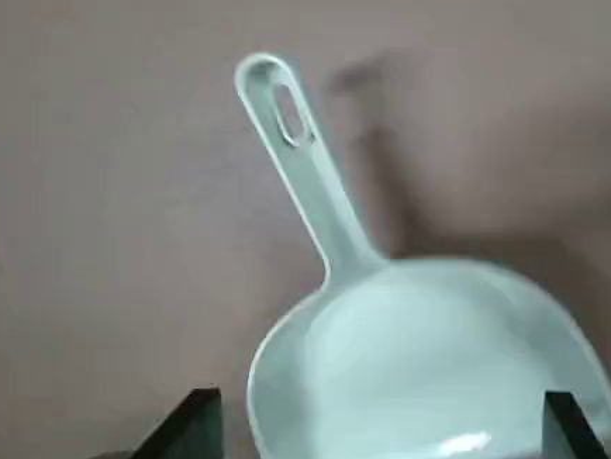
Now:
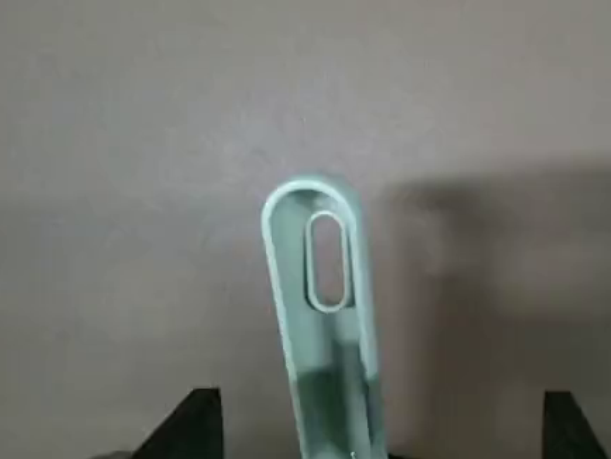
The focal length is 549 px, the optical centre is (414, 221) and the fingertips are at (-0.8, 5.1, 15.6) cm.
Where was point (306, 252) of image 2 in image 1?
[273, 110]
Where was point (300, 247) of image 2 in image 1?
[268, 104]
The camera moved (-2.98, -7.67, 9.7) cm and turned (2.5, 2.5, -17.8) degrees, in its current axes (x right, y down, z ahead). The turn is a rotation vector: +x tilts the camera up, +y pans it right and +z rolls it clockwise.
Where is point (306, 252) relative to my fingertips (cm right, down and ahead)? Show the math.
Match in image 1: (273, 110)
Lens distortion: small
Corrected for the turn = (273, 110) rotated by (-2.5, -2.5, 17.8) degrees = (286, 92)
Shift in y = 92 - 252 = -160 px
Pixels from centre = 92 - 221 = -129 px
Depth = (focal length · move down - pixels from centre · move ahead) / shift = (549 · (-7.67) - (-129) · 9.7) / (-160) = (-4210.83 - (-1251.3)) / (-160) = -2959.53 / (-160) = 18.5 cm
Right of the camera = (x - centre x) · depth / focal length = (306 - 414) · 18.5 / 549 = -3.6 cm
Down from the camera = (y - centre y) · depth / focal length = (252 - 221) · 18.5 / 549 = 1.0 cm
From the fingertips = (right, down, depth) - fingertips = (-3.6, 1.0, 18.5) - (-0.8, 5.1, 15.6) = (-2.8, -4.1, 2.9) cm
Is that point where the fingertips would close? no
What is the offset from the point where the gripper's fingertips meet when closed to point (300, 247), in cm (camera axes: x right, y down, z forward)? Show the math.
Match in image 1: (268, 104)
Lens distortion: small
Corrected for the turn = (268, 104) rotated by (-2.5, -2.5, 17.8) degrees = (283, 85)
Shift in y = 85 - 247 = -162 px
Pixels from centre = 85 - 221 = -136 px
Depth = (focal length · move down - pixels from centre · move ahead) / shift = (549 · (-7.67) - (-136) · 9.7) / (-162) = (-4210.83 - (-1319.2)) / (-162) = -2891.63 / (-162) = 17.8 cm
Right of the camera = (x - centre x) · depth / focal length = (300 - 414) · 17.8 / 549 = -3.7 cm
Down from the camera = (y - centre y) · depth / focal length = (247 - 221) · 17.8 / 549 = 0.8 cm
From the fingertips = (right, down, depth) - fingertips = (-3.7, 0.8, 17.8) - (-0.8, 5.1, 15.6) = (-2.9, -4.3, 2.2) cm
Is that point where the fingertips would close? no
